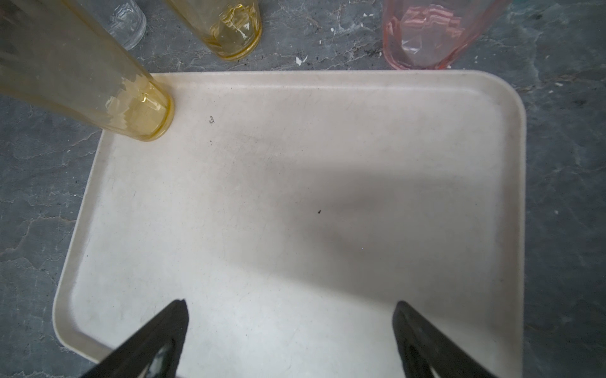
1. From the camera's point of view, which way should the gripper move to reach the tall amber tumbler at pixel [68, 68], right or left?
Left
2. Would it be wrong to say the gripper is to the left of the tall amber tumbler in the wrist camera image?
Yes
